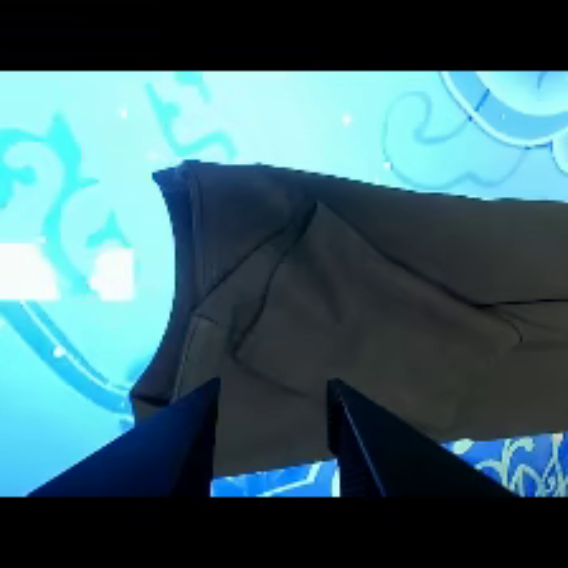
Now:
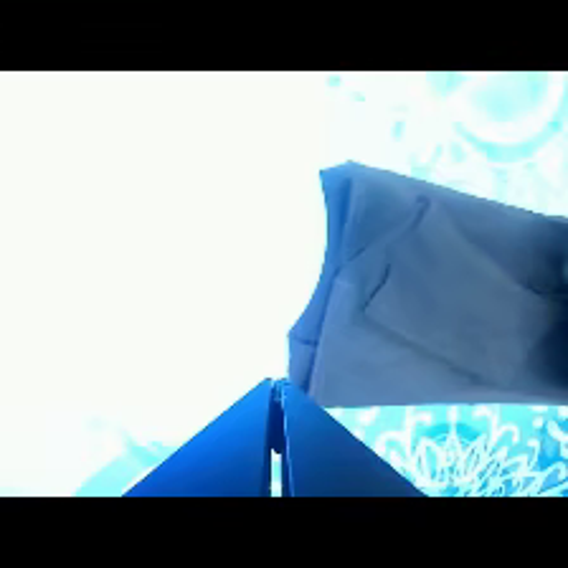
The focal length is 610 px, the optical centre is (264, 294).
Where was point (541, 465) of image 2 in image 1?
out of view
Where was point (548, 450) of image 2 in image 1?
out of view
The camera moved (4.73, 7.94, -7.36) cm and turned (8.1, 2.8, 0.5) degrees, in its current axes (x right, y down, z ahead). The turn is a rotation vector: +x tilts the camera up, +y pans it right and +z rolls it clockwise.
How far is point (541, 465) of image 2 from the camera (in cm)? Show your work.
Match in image 1: out of view, so can't triangulate
Depth ≈ 62.3 cm
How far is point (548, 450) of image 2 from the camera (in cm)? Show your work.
Match in image 1: out of view, so can't triangulate
Depth ≈ 62.3 cm
